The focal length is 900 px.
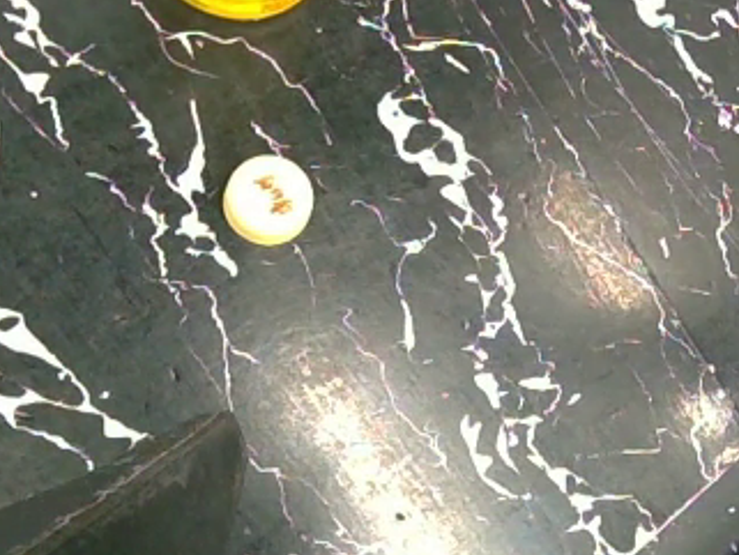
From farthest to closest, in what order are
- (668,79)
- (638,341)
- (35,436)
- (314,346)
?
(668,79) → (638,341) → (314,346) → (35,436)

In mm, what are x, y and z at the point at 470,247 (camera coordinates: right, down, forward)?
(40, -11, 348)

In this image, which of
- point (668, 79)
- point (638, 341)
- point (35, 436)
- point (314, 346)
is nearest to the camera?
point (35, 436)

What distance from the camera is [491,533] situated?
329mm

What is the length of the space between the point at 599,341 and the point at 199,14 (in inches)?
7.68

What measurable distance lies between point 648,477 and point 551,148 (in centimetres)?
13.9

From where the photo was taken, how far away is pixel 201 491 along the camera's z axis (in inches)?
5.32

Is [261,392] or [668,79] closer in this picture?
[261,392]

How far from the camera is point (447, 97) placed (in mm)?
357

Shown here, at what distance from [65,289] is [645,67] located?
24.8 cm

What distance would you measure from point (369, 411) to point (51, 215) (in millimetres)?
126

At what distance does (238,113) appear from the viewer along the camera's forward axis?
0.34m

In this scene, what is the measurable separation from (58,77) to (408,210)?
129mm

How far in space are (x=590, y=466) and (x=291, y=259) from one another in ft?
0.46

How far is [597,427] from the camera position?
0.34 meters

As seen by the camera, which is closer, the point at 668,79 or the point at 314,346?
the point at 314,346

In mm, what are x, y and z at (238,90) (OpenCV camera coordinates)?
(-46, -67, 340)

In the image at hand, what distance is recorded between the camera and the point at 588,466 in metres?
0.34

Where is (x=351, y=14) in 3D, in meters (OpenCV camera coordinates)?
(-0.006, -0.101, 0.355)

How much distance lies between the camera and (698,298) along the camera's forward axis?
366mm

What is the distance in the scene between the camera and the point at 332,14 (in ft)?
1.16

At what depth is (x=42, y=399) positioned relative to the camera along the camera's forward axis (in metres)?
0.31

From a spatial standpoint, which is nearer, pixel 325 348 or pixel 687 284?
pixel 325 348
